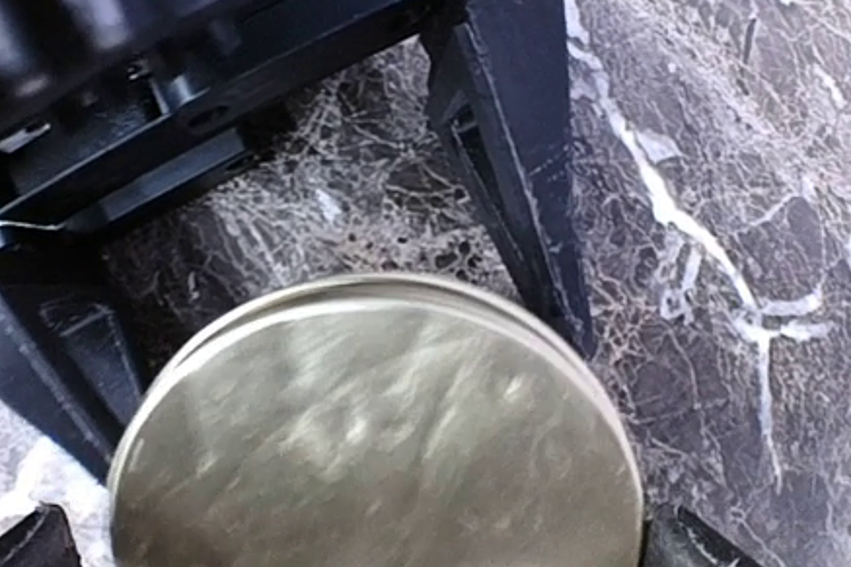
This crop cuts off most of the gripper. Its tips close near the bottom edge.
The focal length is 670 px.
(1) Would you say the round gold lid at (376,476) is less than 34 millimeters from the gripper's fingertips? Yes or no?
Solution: Yes.
